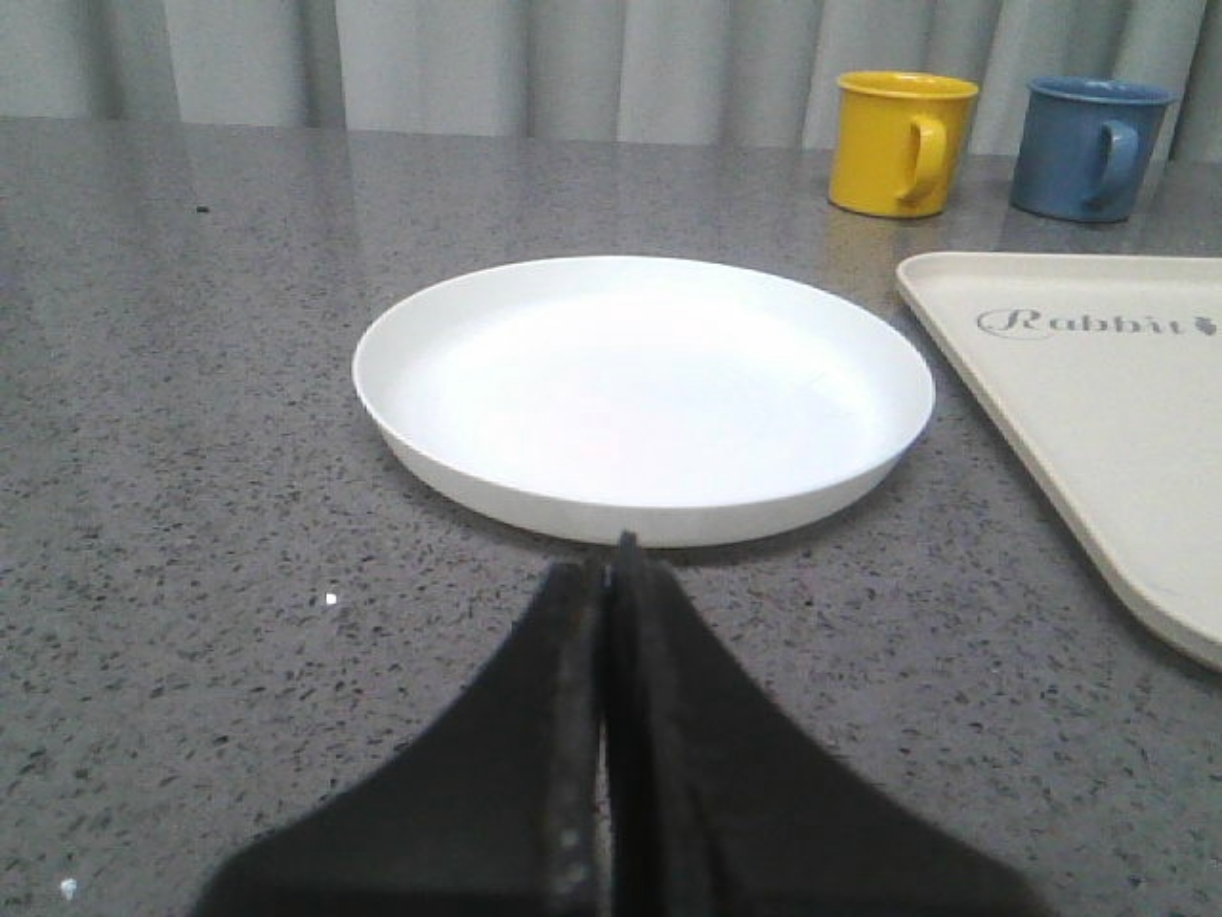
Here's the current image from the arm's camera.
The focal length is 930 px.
Which way, right or left, should the tray seen at (1089, 354) be pushed, as seen from the camera, to bring it to the middle of the picture?
Answer:
Left
Starting from the middle of the photo, should the arm slide right or left to touch the yellow mug?
Answer:
Right
Which side border of the image, right or left, has less space between it and the yellow mug?
Answer:
Right
Which side of the tray seen at (1089, 354) do I nudge, left or right, so it ends up closer to the middle of the image?
Answer:
Right
